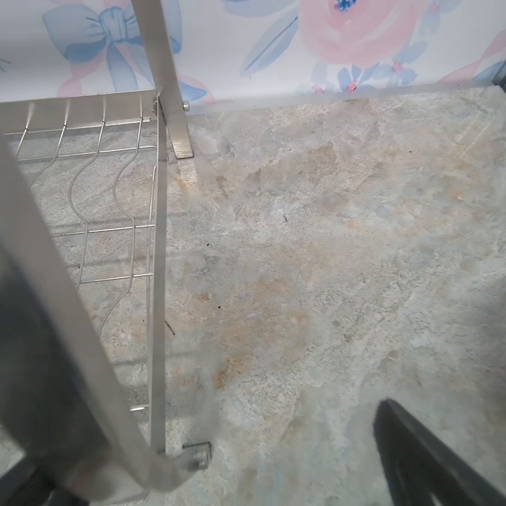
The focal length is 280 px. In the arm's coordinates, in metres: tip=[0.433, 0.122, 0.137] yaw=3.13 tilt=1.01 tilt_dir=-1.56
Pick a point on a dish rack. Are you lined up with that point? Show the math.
Dish rack: pixel (104, 462)
Going straight down, the gripper lands at: (244, 425)
Error right in the picture: about -0.029 m
Error up in the picture: about -0.009 m
Picture right, in the arm's axes = (cos(yaw), sin(yaw)) = (cos(3.13), sin(3.13)) = (-1.000, 0.012)
Picture up, in the arm's axes = (-sin(yaw), cos(yaw)) = (-0.012, -1.000)
Move = error right * picture right + error up * picture up = -0.029 * (-1.000, 0.012) + (-0.009) * (-0.012, -1.000) = (0.029, 0.009) m
Target = tip + move = (0.433, 0.122) + (0.029, 0.009) = (0.462, 0.131) m
Distance to move = sqrt(0.029^2 + 0.009^2) = 0.030 m
Lined up (within 0.02 m)? 0.030 >= 0.02, so no
